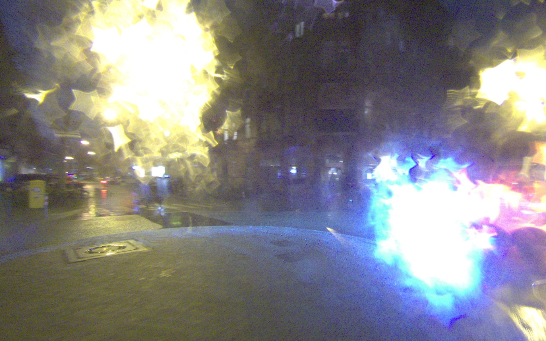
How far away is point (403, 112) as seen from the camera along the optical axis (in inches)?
999

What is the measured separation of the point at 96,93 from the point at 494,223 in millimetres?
19313

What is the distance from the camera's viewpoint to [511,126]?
164ft

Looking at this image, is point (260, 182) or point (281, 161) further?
point (260, 182)

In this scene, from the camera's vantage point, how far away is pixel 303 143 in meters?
21.7

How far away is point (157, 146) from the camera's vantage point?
5279 centimetres

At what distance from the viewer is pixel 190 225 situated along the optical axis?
33.7 meters

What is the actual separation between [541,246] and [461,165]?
32552 millimetres

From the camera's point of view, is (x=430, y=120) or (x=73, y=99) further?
(x=430, y=120)

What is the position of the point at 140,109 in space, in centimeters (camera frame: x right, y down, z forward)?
(-1803, -815, 3753)

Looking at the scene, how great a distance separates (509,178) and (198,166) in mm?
34612

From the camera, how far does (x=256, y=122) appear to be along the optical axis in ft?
88.1

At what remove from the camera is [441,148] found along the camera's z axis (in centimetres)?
2907

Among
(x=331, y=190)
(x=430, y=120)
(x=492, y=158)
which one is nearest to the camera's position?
(x=331, y=190)

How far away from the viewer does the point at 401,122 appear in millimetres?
25301

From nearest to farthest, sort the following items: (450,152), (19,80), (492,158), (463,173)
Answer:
(19,80), (450,152), (463,173), (492,158)

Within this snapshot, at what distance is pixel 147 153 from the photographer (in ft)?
192

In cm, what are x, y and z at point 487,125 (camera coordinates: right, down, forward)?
(2920, -624, 3842)

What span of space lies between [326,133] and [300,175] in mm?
5295

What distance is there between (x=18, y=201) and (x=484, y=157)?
48.4 metres

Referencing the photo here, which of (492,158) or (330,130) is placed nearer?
(330,130)

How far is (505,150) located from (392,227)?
52872mm

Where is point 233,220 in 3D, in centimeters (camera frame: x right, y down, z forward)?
(-140, 155, 948)
